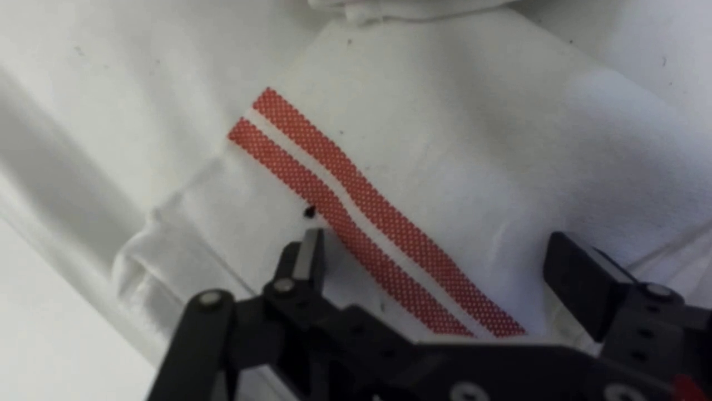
Operator: Relative to the camera, is the surface at (610, 288) nearer than the surface at (499, 376)? True or false?
Robot: False.
Operator: Is the surface at (607, 161) more distant from the camera than 10 in? True or false?
Robot: False.
Operator: Taking depth into account, what's the distance between the surface at (339, 261) and the surface at (513, 59) (inches)? Roughly is fine.
Robot: ~4 in.
Operator: How far is the surface at (263, 34) from me, looking through this camera (inches)? Roughly is fine.
Robot: ~6 in.
Operator: Depth of the surface at (513, 59) from the viewer (inches)? Roughly is fine.
Robot: ~6 in.
Operator: Checking: how far is the surface at (607, 161) from the surface at (610, 288) (inches)? Roughly is fine.
Robot: ~2 in.
